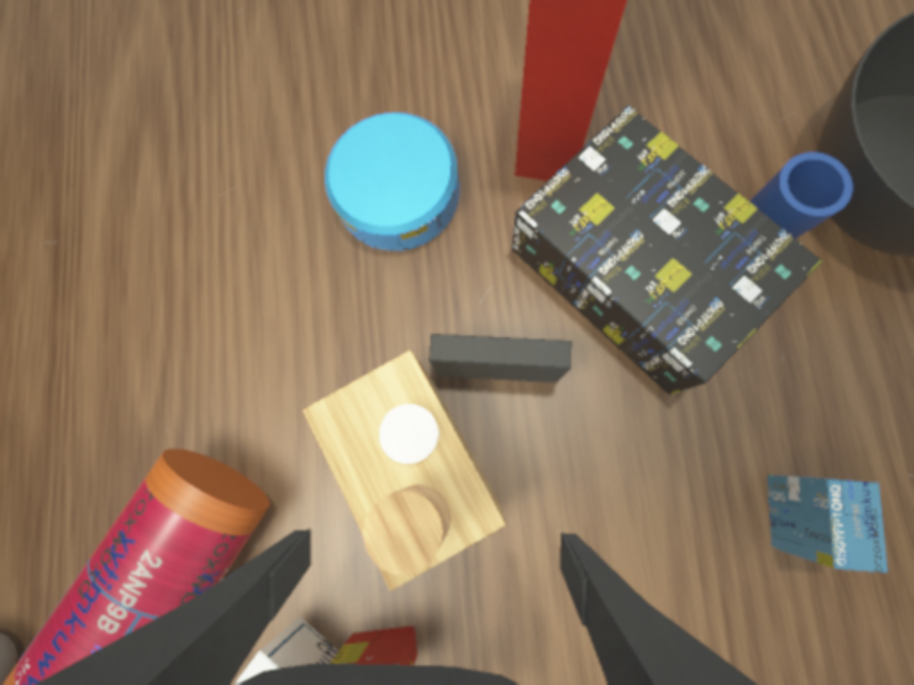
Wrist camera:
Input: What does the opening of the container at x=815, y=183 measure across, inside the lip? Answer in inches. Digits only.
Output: 1.1
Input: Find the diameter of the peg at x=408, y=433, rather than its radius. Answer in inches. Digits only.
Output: 1.1
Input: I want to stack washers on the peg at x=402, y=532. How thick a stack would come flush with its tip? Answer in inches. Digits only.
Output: 1.8
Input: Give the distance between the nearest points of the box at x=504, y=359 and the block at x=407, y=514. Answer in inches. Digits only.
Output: 0.2
